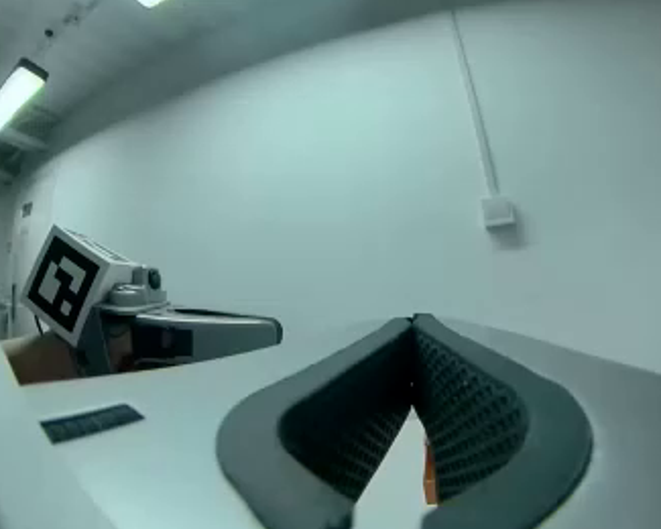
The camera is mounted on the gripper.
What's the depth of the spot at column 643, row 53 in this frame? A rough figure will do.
Approximately 54cm
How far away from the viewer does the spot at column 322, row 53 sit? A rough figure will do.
Approximately 109cm
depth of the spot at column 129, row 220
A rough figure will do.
Approximately 157cm
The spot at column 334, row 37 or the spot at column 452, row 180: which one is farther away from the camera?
The spot at column 334, row 37
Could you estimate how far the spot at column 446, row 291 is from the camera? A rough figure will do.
Approximately 89cm
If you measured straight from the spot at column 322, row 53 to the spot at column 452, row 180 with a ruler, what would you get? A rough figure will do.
Approximately 79cm
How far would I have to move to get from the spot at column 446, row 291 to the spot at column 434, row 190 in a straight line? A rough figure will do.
Approximately 32cm
